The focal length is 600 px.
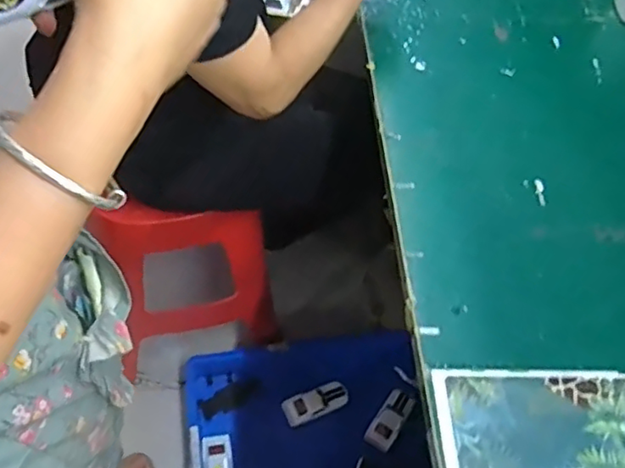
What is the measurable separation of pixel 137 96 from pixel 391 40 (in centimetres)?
58.4

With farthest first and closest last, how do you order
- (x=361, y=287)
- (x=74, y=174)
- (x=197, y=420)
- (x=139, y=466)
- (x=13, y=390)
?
(x=361, y=287)
(x=197, y=420)
(x=139, y=466)
(x=13, y=390)
(x=74, y=174)

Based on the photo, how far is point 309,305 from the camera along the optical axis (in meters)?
1.335

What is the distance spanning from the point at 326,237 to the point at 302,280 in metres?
0.158

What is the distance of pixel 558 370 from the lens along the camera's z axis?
0.531 m

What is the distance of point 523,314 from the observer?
57.0cm

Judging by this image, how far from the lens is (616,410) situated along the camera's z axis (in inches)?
20.12

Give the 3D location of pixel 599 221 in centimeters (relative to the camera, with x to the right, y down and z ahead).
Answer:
(29.7, -1.3, 63.6)

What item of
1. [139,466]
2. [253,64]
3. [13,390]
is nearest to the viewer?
[13,390]

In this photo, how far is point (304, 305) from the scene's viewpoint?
133.3 centimetres

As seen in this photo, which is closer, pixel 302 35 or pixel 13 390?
pixel 13 390

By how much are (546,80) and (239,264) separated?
554 millimetres

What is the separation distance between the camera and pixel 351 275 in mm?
1423

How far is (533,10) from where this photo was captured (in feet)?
2.743

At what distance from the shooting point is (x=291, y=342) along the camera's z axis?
127.0 cm

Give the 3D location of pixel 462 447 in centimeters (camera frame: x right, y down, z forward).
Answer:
(11.9, 17.0, 48.3)

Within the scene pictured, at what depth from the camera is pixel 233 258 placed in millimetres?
1013

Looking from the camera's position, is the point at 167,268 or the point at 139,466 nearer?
the point at 139,466

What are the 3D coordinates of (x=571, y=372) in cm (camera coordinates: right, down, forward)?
(22.3, 12.0, 52.8)

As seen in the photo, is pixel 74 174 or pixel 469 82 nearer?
pixel 74 174

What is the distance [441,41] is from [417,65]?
62 millimetres

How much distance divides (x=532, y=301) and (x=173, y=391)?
0.868 metres

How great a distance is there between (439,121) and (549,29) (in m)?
0.254
